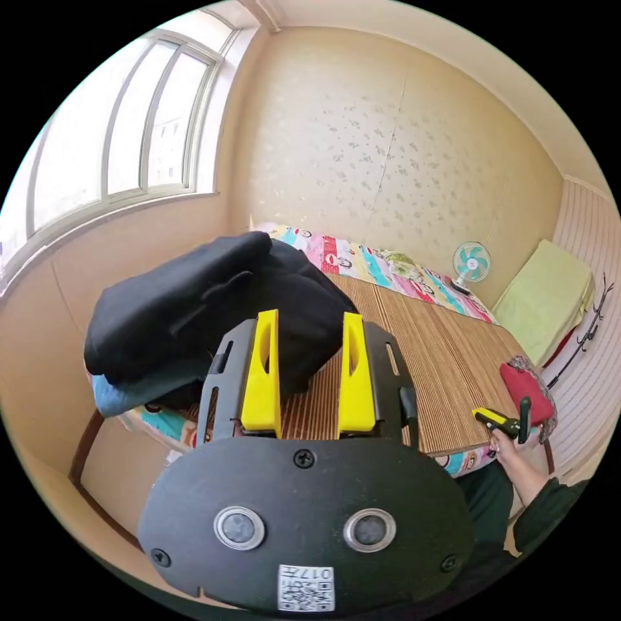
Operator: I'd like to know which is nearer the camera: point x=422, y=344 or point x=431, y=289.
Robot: Point x=422, y=344 is nearer.
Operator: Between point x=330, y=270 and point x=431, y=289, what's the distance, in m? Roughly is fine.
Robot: My estimate is 0.78 m.
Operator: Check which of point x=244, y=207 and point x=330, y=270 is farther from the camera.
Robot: Point x=244, y=207 is more distant.
